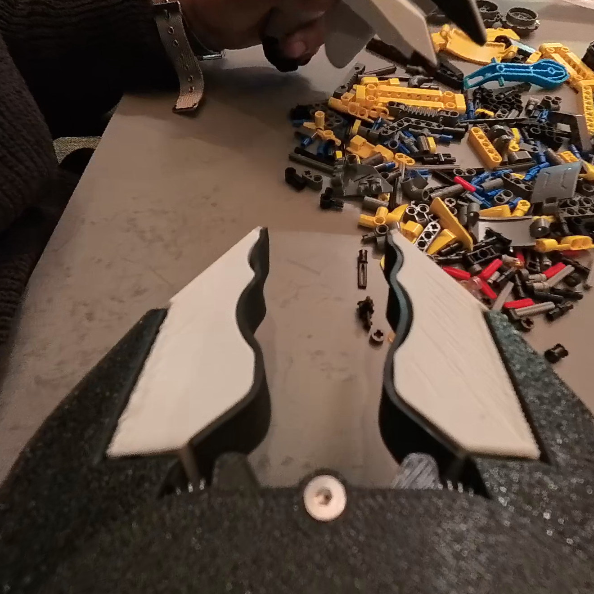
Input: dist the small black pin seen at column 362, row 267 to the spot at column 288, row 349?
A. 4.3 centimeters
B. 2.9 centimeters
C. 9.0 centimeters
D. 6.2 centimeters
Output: D.
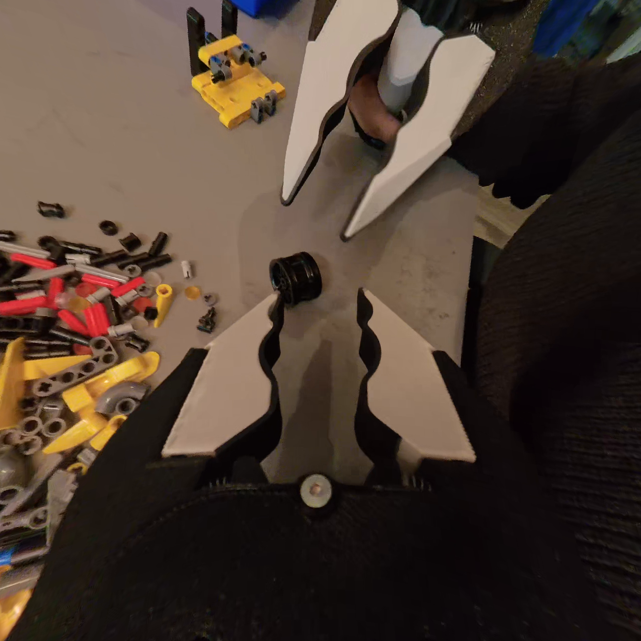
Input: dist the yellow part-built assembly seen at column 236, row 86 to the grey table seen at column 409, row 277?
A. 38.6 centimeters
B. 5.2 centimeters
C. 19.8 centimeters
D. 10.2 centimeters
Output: C.
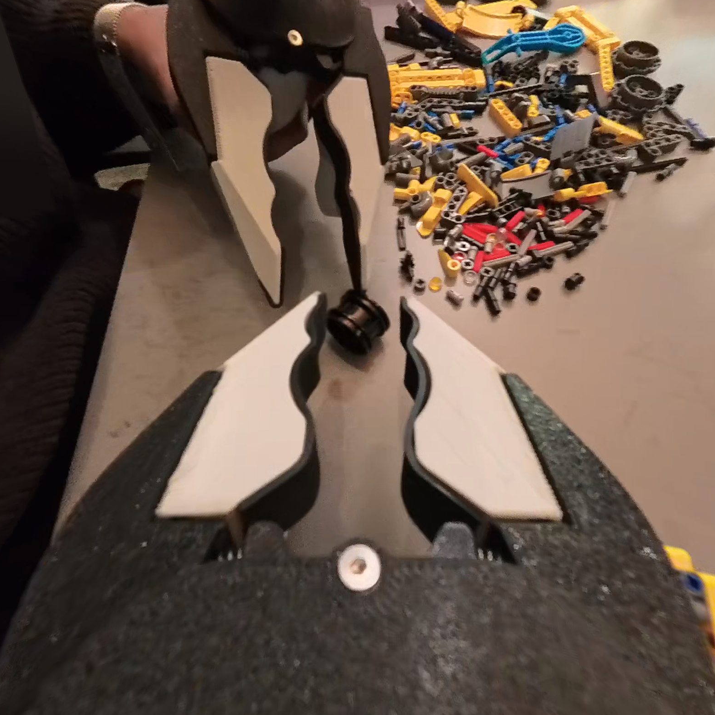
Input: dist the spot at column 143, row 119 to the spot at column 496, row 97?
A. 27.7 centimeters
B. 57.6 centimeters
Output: A.
